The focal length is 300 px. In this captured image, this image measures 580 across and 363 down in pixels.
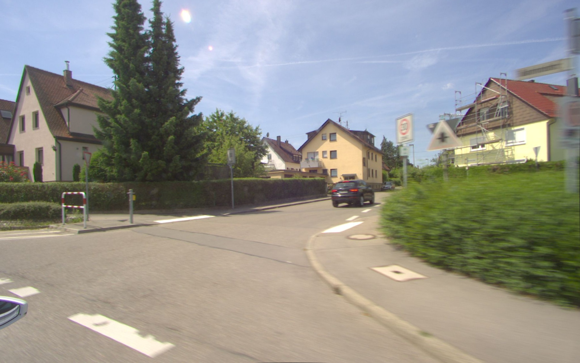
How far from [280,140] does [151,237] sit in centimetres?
5087

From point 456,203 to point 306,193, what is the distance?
72.1 feet

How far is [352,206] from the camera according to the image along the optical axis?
1789cm

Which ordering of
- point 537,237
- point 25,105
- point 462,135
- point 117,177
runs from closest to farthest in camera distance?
1. point 537,237
2. point 117,177
3. point 25,105
4. point 462,135

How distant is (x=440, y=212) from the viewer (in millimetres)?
5000

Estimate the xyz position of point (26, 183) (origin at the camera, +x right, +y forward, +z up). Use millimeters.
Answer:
(-14700, 16520, 210)

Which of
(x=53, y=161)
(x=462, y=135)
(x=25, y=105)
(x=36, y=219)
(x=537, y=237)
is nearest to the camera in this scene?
(x=537, y=237)

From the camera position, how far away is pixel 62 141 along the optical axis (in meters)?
22.6

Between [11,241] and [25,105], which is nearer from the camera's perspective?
[11,241]

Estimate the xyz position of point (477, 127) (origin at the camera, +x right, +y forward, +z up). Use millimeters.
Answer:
(18853, 29880, 5752)

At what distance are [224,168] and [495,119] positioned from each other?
84.7 ft

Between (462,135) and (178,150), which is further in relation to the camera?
(462,135)

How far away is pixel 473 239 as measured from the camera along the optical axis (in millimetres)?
4198

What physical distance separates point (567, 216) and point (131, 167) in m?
17.3

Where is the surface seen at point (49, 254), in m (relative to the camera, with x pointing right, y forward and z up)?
(-5.47, 6.73, -1.46)

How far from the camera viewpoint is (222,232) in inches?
373

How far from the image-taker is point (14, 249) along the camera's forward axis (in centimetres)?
735

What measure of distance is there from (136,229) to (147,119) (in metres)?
7.29

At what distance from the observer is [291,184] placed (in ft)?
79.0

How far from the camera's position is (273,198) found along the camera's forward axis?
71.6 ft

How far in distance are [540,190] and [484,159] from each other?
31.1 metres

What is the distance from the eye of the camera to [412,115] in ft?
32.2

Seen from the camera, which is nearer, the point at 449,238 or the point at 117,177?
the point at 449,238
